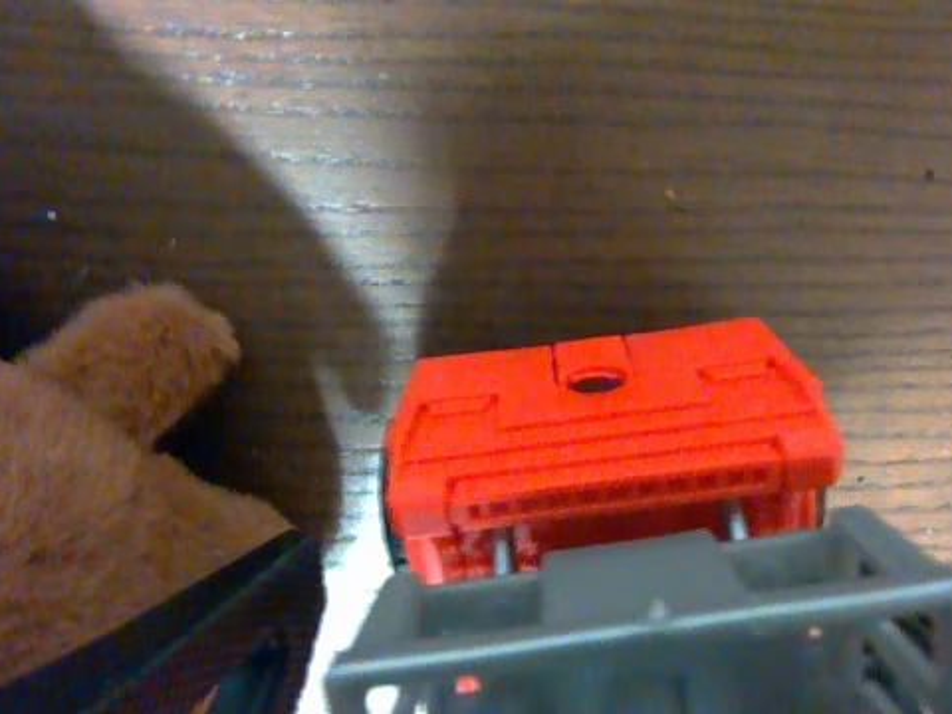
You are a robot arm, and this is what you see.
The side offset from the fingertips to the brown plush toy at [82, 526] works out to 5.9 centimetres to the left.
